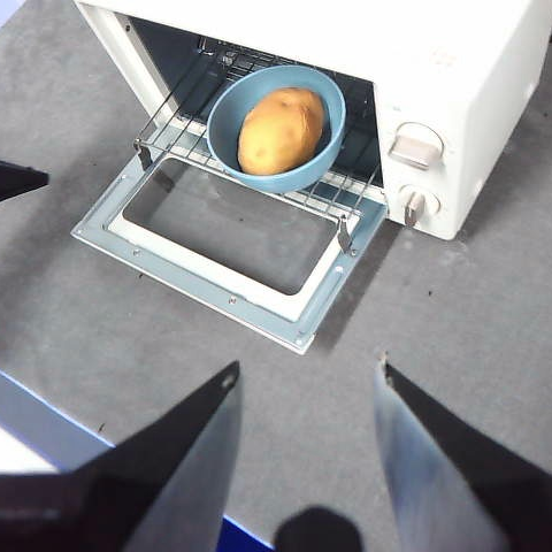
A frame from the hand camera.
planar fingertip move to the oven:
0.09 m right and 0.09 m up
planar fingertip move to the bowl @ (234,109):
0.06 m left and 0.04 m up
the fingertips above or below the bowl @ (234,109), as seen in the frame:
below
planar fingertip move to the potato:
0.02 m left and 0.03 m up
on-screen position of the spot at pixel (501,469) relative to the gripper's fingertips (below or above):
below
